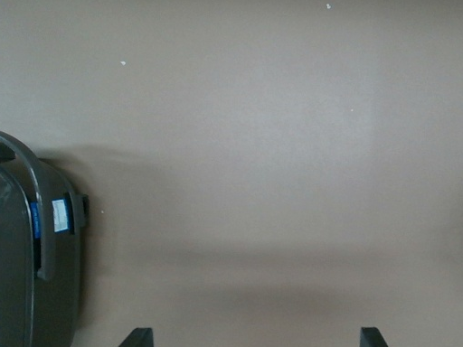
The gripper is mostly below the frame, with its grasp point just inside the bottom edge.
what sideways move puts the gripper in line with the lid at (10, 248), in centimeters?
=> 32.2 centimeters left.
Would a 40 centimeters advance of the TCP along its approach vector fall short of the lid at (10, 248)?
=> No.
